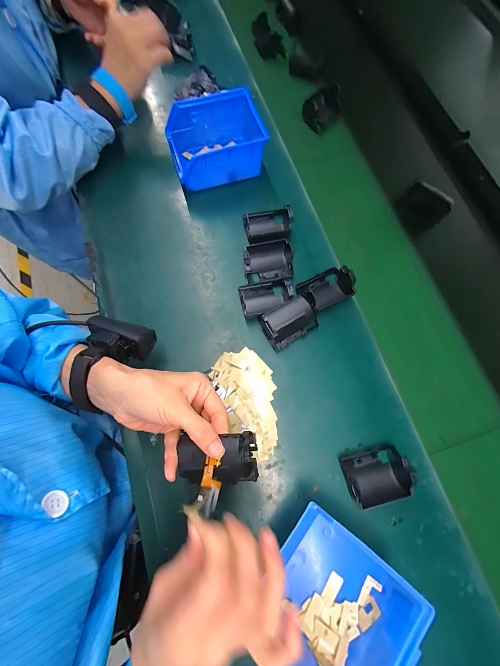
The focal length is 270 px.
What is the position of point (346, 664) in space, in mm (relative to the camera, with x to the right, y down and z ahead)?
(99, 340, 272)

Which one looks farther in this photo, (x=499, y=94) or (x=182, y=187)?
(x=499, y=94)

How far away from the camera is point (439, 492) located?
0.327 metres

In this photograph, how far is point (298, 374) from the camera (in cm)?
36.3

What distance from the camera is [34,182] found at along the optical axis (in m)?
0.367

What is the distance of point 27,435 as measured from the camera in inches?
8.58

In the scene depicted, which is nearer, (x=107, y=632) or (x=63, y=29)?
(x=107, y=632)

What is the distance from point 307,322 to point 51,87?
2.081 feet

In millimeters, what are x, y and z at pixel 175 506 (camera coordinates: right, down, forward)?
(-86, 199, 305)

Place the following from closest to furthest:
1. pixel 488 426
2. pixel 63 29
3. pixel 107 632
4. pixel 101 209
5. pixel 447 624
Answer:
pixel 107 632, pixel 447 624, pixel 488 426, pixel 101 209, pixel 63 29

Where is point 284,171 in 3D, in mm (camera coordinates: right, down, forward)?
(57, -273, 449)

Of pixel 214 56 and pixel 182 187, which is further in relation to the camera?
pixel 214 56

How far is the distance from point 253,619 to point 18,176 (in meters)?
0.531

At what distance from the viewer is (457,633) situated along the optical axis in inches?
11.42

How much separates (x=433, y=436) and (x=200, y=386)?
12.78 inches

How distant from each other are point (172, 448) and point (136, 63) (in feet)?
1.716

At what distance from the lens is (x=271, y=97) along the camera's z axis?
0.539m

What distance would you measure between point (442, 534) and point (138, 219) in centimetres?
59.7

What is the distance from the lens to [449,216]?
0.491m

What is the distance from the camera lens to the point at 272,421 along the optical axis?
33.5 centimetres

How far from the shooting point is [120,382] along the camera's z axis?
0.239 metres

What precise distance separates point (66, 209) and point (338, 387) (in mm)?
599

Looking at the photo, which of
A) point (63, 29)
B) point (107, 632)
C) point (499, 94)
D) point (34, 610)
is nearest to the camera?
point (34, 610)
